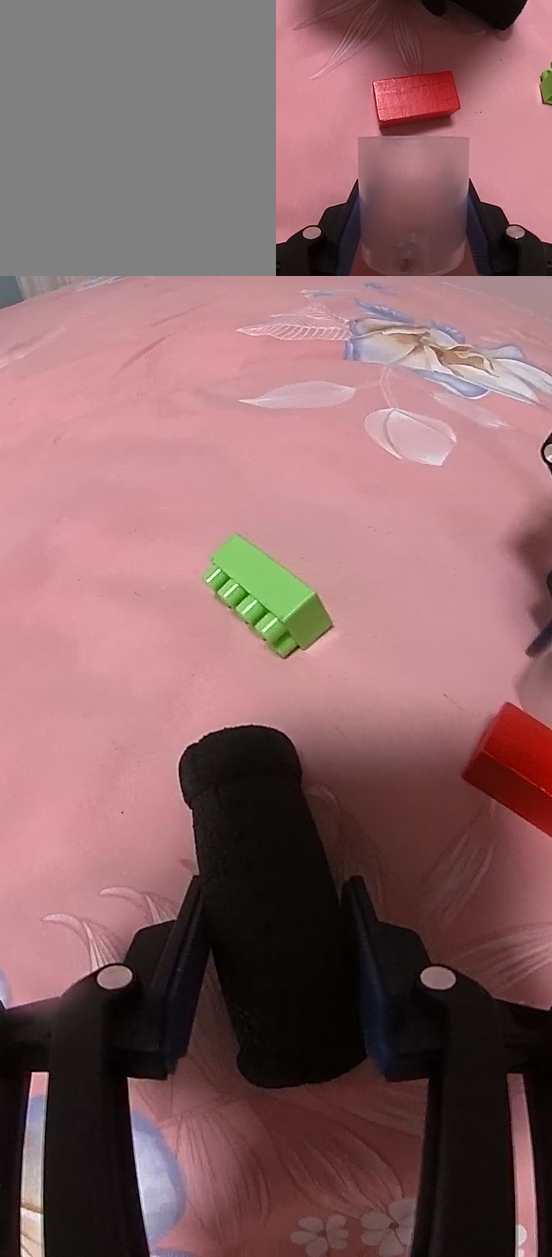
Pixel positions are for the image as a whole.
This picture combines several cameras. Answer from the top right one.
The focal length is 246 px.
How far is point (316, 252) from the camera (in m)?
0.068
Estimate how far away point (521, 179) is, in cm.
12.8
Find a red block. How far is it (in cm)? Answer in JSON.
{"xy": [415, 99], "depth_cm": 11.3}
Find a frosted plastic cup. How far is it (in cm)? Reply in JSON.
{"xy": [414, 204], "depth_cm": 8.0}
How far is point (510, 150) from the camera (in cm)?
13.1
